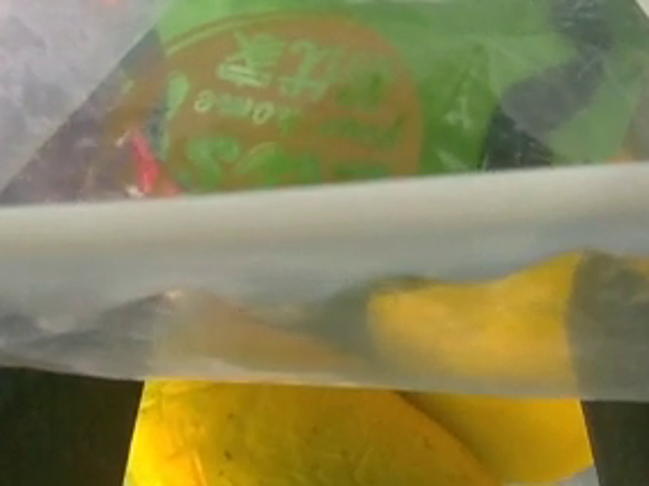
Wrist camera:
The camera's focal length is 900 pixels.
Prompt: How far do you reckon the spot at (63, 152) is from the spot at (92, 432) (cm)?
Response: roughly 4.9 centimeters

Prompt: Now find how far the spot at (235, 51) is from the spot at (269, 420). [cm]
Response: roughly 7.5 centimeters

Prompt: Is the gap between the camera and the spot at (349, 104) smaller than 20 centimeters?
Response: yes

